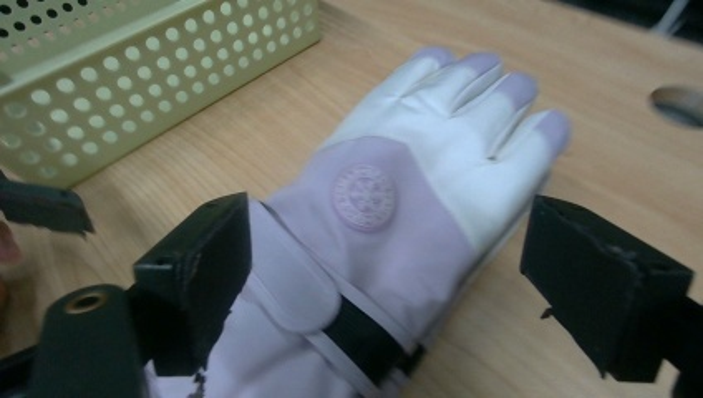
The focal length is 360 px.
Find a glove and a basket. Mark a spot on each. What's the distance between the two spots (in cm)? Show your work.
Glove: pixel (403, 203), depth: about 15.9 cm
Basket: pixel (115, 65), depth: about 23.7 cm
Offset across the image: about 20.1 cm
Depth offset = 23.7 - 15.9 = 7.8 cm
Straight-line distance = sqrt(offset across the image^2 + depth offset^2) = sqrt(20.1^2 + 7.8^2) = 21.6 cm
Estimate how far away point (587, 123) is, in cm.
27.1
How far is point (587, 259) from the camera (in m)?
0.07
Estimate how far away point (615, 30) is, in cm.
33.9
